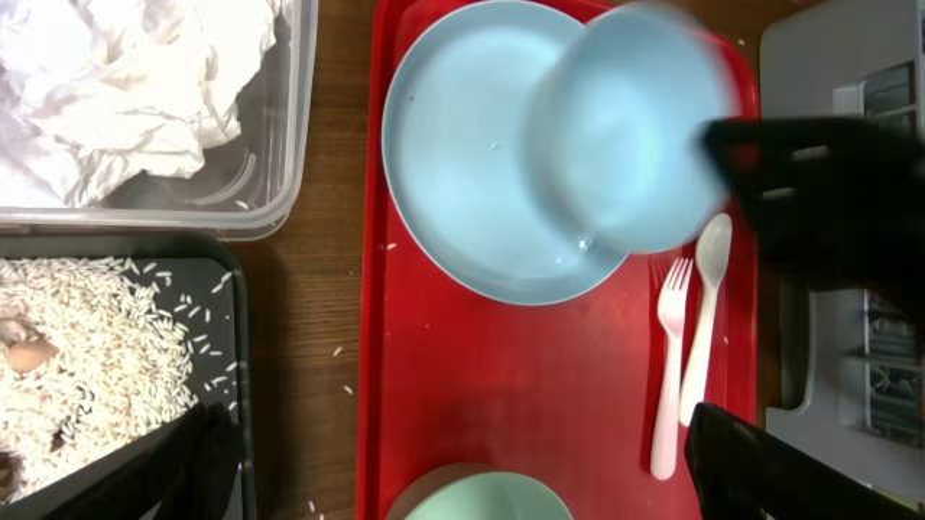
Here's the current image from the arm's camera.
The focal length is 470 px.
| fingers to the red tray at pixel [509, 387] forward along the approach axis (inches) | 6.3 |
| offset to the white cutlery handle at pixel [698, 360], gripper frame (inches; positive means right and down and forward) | +6.8, +5.6, +8.0 |
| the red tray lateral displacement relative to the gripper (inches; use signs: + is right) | +1.2 |
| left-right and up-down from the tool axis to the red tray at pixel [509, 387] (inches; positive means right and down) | +1.2, +5.1 |
